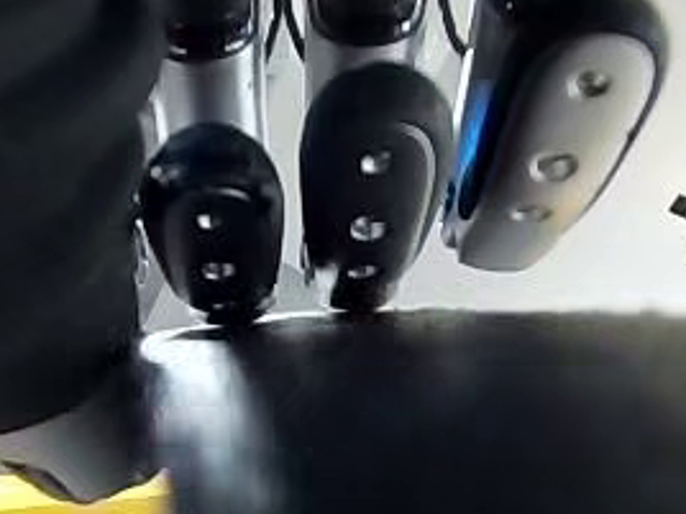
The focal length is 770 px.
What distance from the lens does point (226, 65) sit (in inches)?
4.36

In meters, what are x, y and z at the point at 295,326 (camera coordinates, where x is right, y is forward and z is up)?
(-0.006, 0.102, -0.009)

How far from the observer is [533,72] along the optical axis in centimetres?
9.0

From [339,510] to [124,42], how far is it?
0.044 metres

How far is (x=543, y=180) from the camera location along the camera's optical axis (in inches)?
4.13

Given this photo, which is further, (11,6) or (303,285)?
(303,285)

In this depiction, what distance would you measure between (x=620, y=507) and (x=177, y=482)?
3.8 centimetres

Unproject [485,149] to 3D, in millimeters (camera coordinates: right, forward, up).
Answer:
(18, 104, 14)

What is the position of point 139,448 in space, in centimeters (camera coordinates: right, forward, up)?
(-2.8, 10.3, -2.7)

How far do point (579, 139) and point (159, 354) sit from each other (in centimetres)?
6.1

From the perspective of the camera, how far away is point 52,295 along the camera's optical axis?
0.259 ft

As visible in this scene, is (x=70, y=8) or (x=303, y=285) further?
(x=303, y=285)

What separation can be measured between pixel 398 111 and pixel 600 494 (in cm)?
6.2

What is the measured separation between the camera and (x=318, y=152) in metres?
0.109

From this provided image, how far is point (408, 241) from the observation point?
0.121 m

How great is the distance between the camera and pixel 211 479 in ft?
0.220

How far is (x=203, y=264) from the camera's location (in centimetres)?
11.2

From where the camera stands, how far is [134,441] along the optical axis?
10.5 cm
